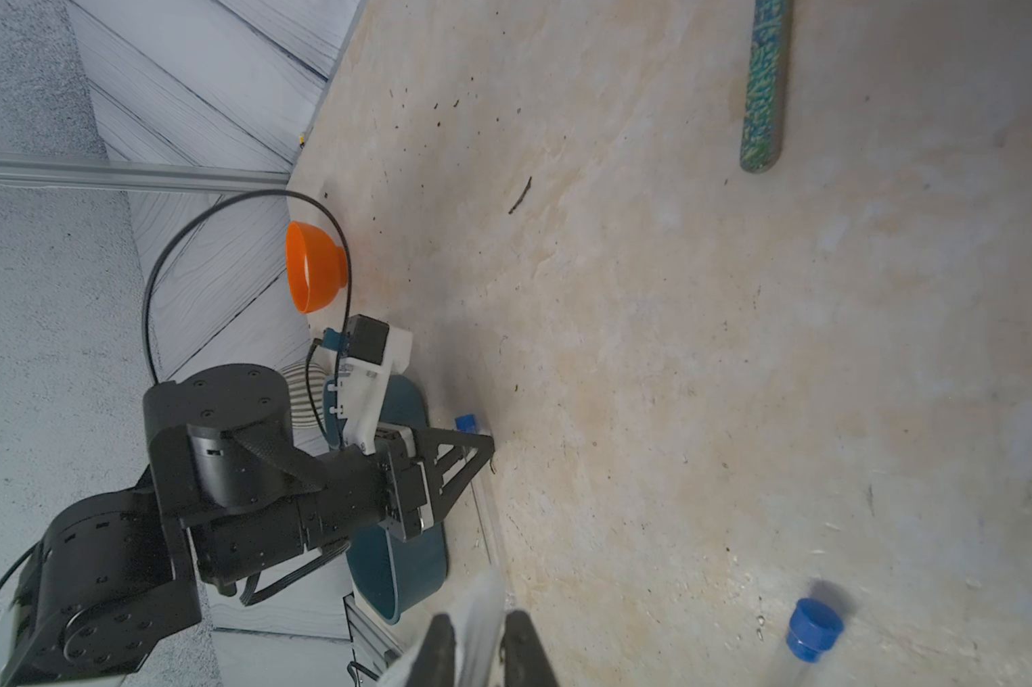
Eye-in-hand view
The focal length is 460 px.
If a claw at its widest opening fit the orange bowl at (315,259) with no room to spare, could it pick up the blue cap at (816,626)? yes
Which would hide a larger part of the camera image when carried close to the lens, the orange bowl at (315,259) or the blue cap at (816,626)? the orange bowl
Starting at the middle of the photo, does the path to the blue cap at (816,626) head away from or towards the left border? away from
